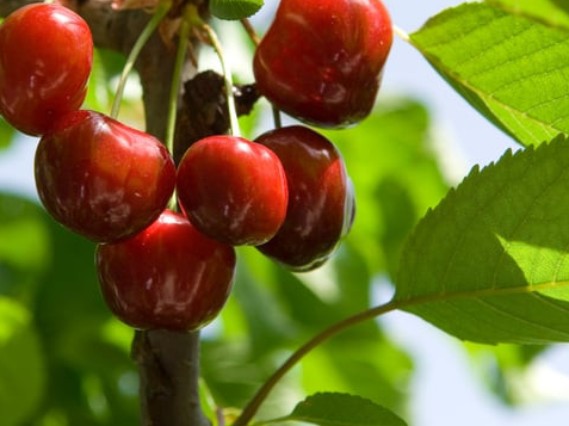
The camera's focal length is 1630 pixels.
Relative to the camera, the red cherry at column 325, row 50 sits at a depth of 27 centimeters.
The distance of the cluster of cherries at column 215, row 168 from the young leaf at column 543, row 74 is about 7 centimeters.
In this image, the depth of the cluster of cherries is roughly 26 centimeters.
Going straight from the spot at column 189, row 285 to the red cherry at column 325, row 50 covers 5 centimeters.
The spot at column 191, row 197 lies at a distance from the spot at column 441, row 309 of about 6 centimeters.
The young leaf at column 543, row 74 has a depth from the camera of 29 centimeters.
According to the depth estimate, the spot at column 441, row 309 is 29 centimeters from the camera.
